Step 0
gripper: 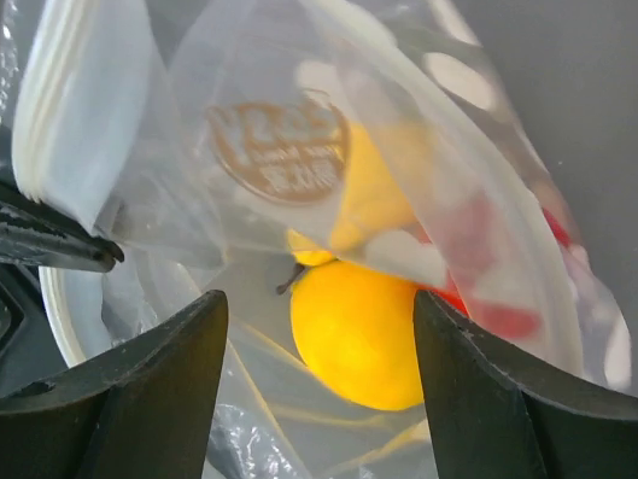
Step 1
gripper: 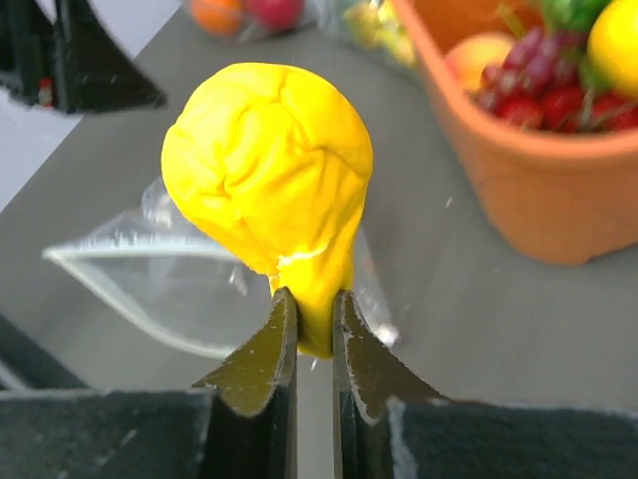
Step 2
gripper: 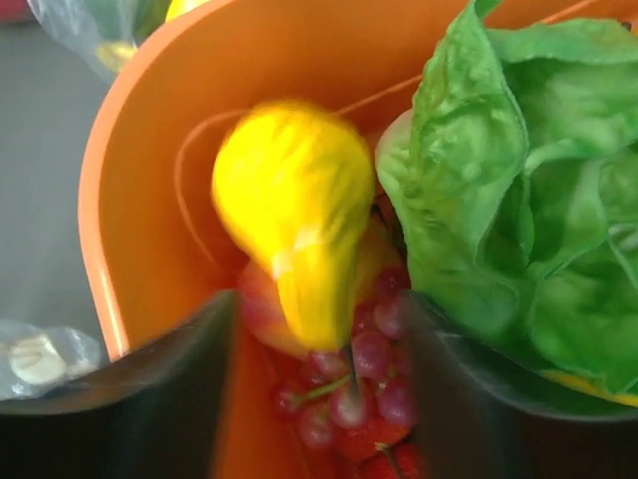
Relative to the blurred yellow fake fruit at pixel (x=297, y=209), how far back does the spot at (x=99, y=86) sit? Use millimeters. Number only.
218
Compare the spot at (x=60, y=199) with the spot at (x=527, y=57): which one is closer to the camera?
spot at (x=527, y=57)
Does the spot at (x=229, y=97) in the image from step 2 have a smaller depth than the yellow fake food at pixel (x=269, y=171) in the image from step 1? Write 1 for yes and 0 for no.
0
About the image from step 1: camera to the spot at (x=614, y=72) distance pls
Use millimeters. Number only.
265
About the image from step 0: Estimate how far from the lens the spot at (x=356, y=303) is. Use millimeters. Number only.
219
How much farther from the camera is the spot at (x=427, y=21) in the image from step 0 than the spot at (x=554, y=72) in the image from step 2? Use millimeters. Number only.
172
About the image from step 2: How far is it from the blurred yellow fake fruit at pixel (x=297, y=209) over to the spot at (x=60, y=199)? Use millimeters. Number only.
284
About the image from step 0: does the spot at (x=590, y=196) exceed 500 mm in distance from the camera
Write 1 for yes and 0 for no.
0
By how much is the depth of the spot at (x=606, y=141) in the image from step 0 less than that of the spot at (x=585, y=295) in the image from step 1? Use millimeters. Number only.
100
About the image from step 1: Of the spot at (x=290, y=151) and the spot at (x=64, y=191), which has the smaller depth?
spot at (x=290, y=151)
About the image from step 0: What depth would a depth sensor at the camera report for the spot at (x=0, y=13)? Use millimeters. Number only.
370
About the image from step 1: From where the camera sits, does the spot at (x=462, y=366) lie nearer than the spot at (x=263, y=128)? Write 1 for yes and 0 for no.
0
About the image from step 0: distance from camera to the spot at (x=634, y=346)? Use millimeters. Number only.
231
